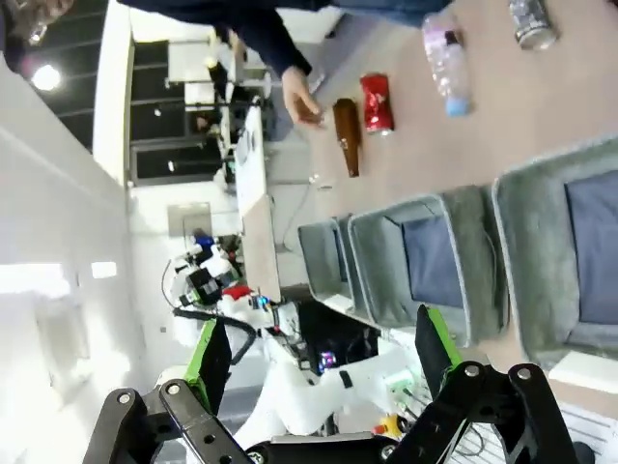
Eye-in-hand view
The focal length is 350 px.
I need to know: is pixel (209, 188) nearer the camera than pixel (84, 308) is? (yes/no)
no

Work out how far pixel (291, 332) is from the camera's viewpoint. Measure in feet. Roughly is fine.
6

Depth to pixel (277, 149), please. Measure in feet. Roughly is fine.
7

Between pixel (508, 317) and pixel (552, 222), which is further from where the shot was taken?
pixel (508, 317)

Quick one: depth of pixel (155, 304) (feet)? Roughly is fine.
16

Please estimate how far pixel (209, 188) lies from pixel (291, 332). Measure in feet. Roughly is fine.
13

